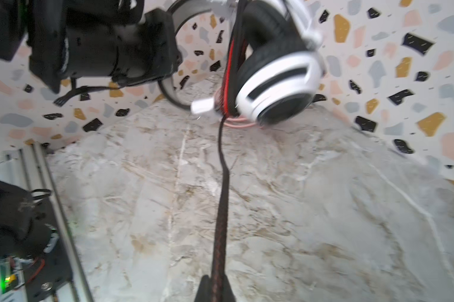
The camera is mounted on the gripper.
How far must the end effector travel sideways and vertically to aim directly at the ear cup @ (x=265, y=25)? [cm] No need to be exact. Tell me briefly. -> Correction is 6 cm right and 12 cm up.
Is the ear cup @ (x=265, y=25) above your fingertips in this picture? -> Yes.
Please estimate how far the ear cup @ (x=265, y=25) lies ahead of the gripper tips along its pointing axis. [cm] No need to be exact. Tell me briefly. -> The ear cup @ (x=265, y=25): 19 cm.
